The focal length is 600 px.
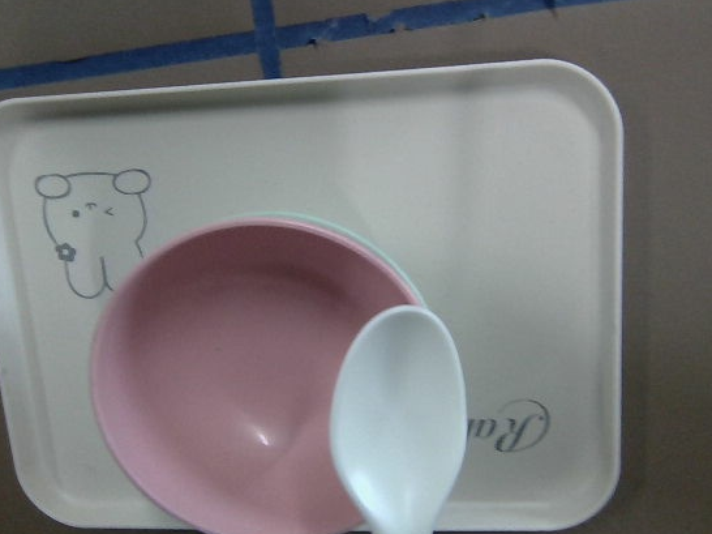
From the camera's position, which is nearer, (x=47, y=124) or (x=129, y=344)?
(x=129, y=344)

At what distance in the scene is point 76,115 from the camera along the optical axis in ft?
0.95

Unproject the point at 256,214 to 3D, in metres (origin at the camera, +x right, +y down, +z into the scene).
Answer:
(-0.049, -0.025, 0.293)

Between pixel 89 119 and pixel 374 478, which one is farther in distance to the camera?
pixel 89 119

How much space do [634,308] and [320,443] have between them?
16.0cm

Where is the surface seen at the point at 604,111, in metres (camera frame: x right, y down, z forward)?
(0.109, -0.068, 0.267)

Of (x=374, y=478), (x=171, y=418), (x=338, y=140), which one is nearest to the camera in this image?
(x=374, y=478)

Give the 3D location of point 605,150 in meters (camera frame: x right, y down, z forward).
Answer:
(0.112, -0.052, 0.272)

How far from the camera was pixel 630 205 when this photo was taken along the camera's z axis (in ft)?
0.91

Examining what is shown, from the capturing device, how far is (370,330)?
0.16 m

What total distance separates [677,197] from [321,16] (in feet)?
0.60

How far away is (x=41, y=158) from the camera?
0.30 m

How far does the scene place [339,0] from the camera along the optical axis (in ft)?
0.90

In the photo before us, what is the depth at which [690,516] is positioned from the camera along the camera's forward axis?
301 millimetres

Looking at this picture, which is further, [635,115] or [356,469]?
[635,115]

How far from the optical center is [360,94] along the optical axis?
0.908 feet

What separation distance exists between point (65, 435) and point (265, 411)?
0.12 metres

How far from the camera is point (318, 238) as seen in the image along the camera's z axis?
0.22 meters

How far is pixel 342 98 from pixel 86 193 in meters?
0.14

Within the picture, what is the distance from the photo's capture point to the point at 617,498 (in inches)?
11.94

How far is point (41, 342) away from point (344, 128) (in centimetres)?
19.5

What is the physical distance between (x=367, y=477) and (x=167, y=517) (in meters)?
0.21

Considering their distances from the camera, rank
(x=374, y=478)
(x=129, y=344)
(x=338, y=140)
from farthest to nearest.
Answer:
(x=338, y=140), (x=129, y=344), (x=374, y=478)
